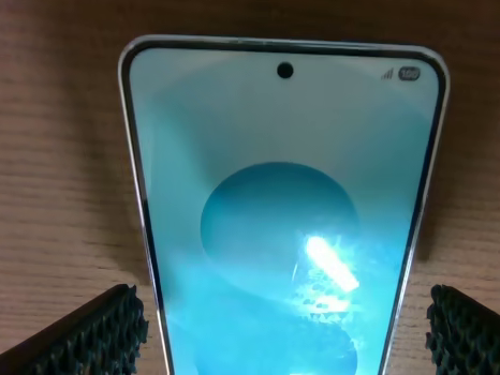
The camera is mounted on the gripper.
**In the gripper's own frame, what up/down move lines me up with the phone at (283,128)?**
Up by 1.9 in

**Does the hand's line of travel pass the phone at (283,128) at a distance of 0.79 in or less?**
Nope

